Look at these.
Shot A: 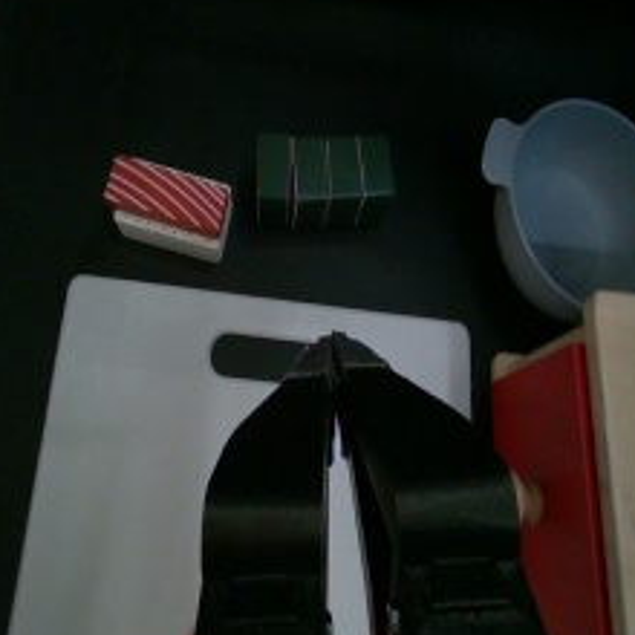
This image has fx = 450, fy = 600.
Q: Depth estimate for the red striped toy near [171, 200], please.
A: About 11.8 in.
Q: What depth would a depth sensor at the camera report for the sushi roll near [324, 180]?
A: About 12.2 in.
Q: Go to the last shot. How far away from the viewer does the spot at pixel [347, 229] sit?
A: About 13.3 in.
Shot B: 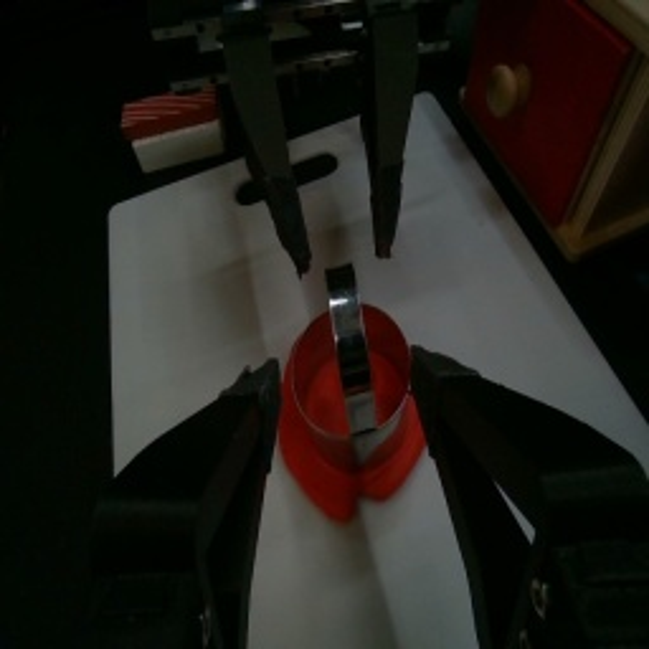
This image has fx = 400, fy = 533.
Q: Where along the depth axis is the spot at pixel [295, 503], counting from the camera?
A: About 7.8 in.
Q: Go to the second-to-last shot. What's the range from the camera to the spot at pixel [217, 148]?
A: About 13.6 in.
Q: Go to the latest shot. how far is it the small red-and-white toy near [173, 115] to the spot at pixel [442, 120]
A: About 8.3 in.
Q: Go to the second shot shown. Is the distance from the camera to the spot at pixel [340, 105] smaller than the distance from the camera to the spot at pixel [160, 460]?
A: No.
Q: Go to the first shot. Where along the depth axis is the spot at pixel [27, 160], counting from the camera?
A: About 13.2 in.
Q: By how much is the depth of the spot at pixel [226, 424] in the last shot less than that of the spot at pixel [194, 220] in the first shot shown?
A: 7.9 in.
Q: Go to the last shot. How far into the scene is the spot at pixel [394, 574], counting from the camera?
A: About 7.1 in.
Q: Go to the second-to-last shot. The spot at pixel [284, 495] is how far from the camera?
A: About 2.8 in.
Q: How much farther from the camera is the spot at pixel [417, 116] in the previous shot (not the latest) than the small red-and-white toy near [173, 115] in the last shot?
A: 2.8 in.
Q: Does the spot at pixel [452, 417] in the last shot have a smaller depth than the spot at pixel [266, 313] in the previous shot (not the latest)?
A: Yes.
